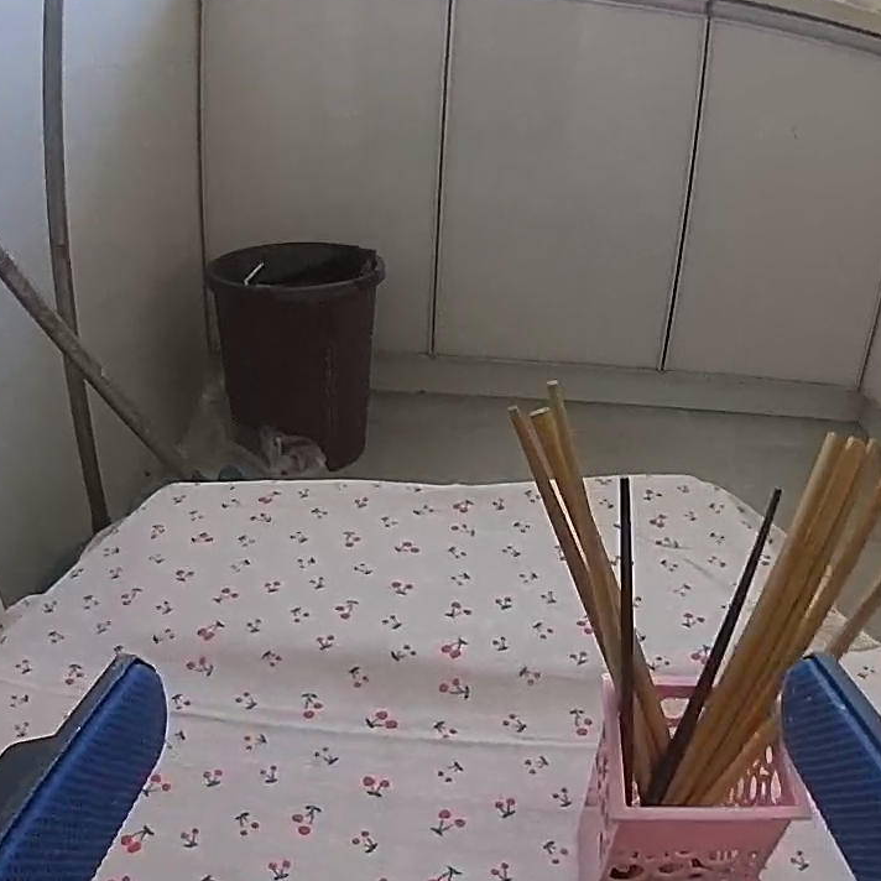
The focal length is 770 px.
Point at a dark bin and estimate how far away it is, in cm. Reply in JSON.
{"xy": [297, 348], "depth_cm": 99.5}
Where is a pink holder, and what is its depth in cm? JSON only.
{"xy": [683, 833], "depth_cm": 25.1}
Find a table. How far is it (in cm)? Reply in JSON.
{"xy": [292, 637], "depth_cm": 44.4}
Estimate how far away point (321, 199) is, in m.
1.17
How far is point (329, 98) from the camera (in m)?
1.09
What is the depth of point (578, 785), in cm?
37.1
